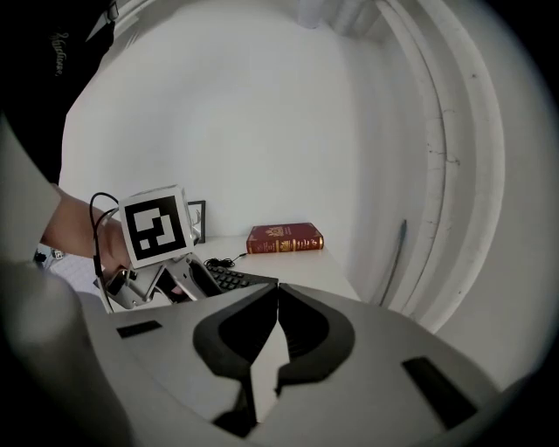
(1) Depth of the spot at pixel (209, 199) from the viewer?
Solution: Estimated at 580 millimetres.
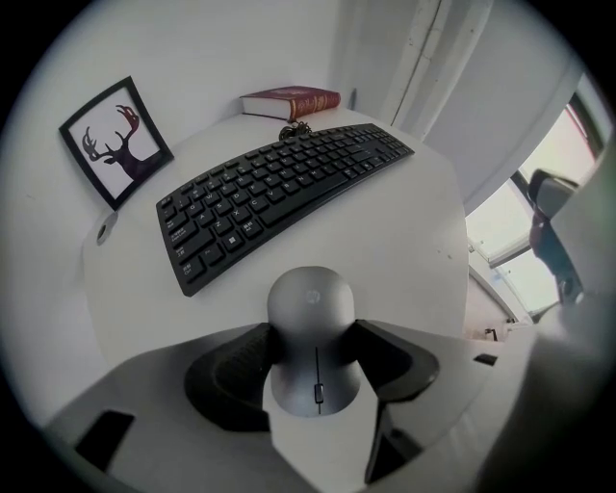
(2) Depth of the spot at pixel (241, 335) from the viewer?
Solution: Estimated at 61 millimetres.
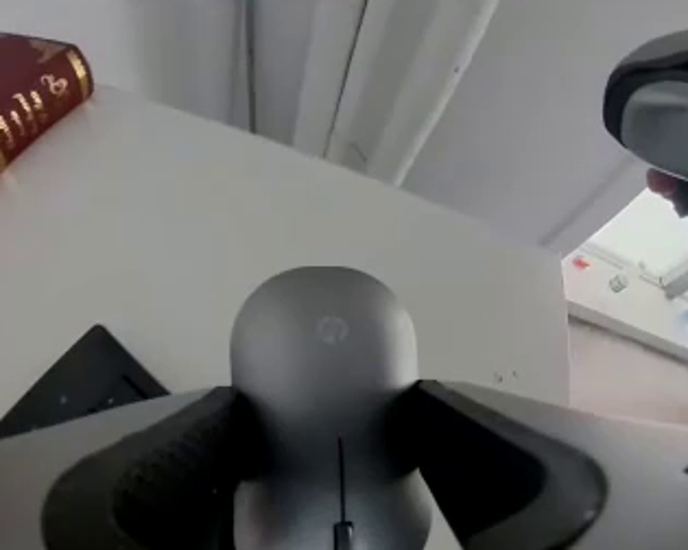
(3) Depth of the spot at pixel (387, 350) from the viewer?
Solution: Estimated at 112 millimetres.
